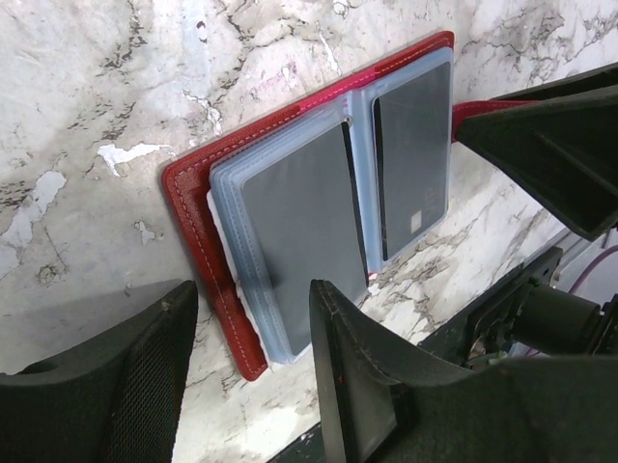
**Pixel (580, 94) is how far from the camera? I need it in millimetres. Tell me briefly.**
Relative to the camera, pixel (580, 94) sits at a depth of 186 millimetres.

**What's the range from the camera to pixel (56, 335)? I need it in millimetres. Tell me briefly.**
From the viewpoint of this photo, pixel (56, 335) is 118 millimetres away.

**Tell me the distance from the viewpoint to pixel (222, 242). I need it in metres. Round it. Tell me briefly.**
Seen from the camera, pixel (222, 242) lies at a depth of 0.14 metres.

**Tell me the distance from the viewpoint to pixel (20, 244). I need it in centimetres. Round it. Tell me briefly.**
Looking through the camera, pixel (20, 244) is about 10 centimetres away.

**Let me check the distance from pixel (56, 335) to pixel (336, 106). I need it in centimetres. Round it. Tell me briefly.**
In the real scene, pixel (56, 335) and pixel (336, 106) are separated by 12 centimetres, point to point.

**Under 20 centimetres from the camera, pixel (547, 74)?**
nope

